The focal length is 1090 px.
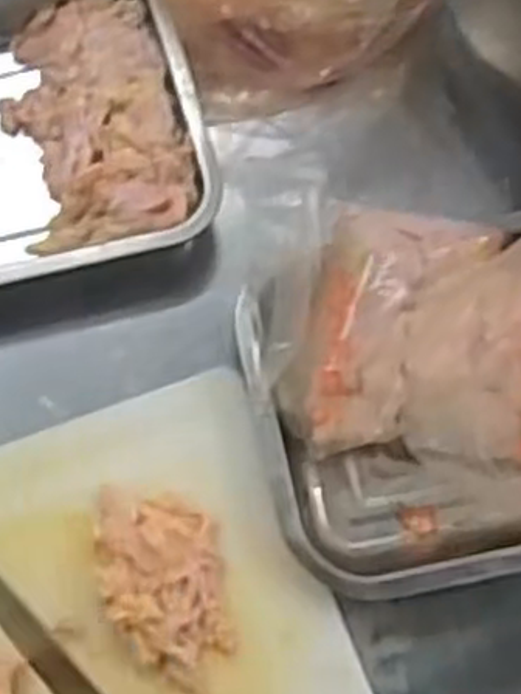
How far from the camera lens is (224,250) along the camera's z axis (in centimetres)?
72.7

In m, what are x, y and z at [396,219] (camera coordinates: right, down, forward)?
(0.081, -0.077, 0.652)

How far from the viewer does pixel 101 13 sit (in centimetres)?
70.7

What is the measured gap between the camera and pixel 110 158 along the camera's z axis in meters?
0.674

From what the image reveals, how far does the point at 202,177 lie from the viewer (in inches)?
26.42

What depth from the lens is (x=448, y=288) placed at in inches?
24.98

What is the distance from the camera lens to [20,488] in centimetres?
60.9

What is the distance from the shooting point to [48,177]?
69.5 centimetres

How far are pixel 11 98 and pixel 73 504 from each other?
279 millimetres

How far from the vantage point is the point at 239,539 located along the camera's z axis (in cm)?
63.3

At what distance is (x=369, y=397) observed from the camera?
631 mm

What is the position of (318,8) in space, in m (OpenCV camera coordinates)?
(0.038, -0.218, 0.685)

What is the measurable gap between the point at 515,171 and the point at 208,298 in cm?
28.1

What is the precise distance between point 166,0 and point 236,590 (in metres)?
0.367

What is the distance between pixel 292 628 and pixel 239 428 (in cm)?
11.3

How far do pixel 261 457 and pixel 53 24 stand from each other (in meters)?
0.323

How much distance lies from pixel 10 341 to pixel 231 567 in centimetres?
19.1

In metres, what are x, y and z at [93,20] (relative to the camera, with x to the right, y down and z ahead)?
(-0.112, -0.219, 0.706)
